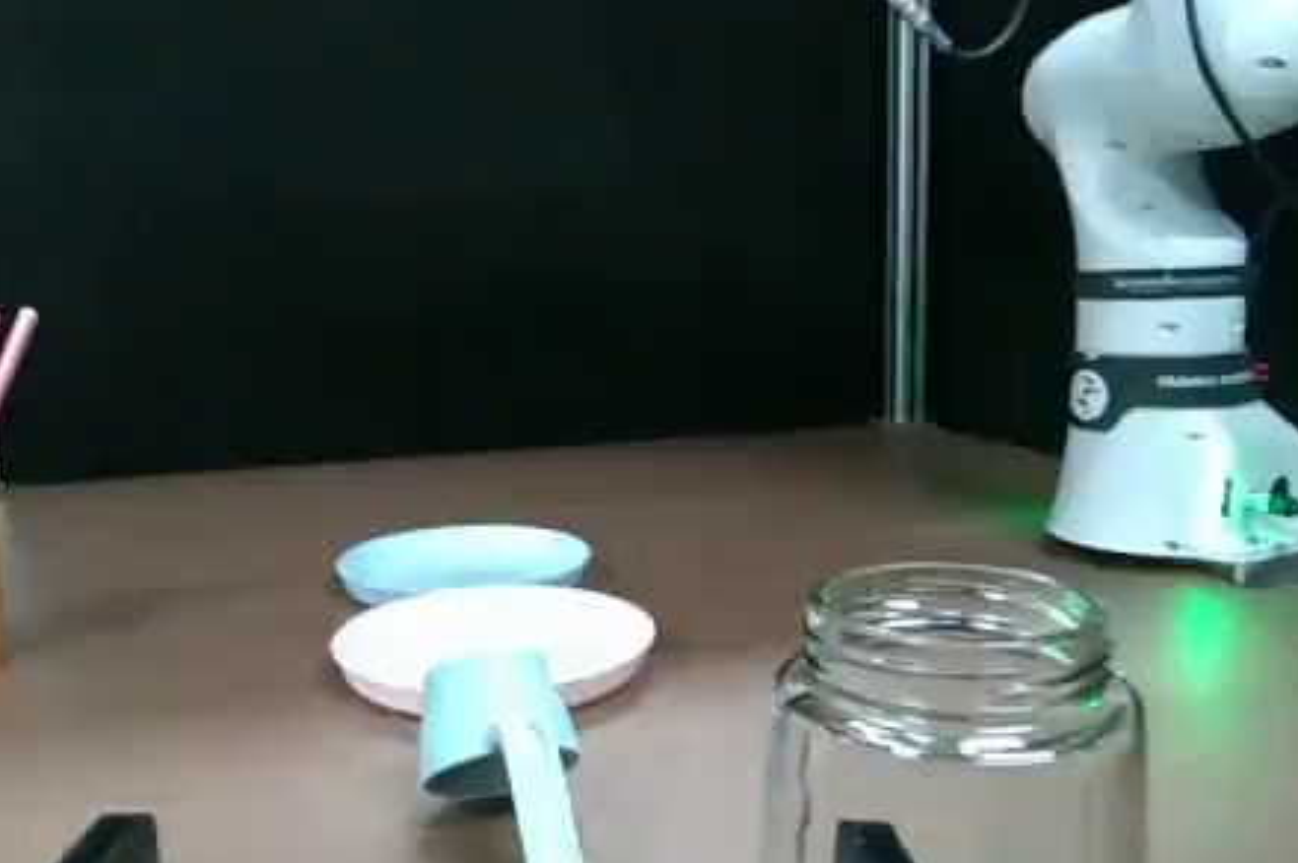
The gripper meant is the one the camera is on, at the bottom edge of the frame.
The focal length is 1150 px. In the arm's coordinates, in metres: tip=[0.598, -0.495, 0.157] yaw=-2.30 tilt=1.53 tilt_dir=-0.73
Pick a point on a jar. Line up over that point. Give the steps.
Jar: pixel (962, 831)
Where the gripper would land: below the picture
Gap right in the picture ≈ 0.075 m
Gap up in the picture ≈ 0.039 m
Picture right, in the arm's axes = (cos(yaw), sin(yaw)) = (cos(-2.30), sin(-2.30)) = (-0.666, -0.746)
Picture up, in the arm's axes = (-sin(yaw), cos(yaw)) = (0.746, -0.666)
Move = gap right × picture right + gap up × picture up = 0.075 × (-0.666, -0.746) + 0.039 × (0.746, -0.666) = (-0.021, -0.082) m
Goal = tip + move = (0.598, -0.495) + (-0.021, -0.082) = (0.577, -0.577) m
Distance to move = √((-0.021)² + (-0.082)²) = 0.085 m
Lined up to begin with (within 0.02 m)? 0.085 ≥ 0.02, so no
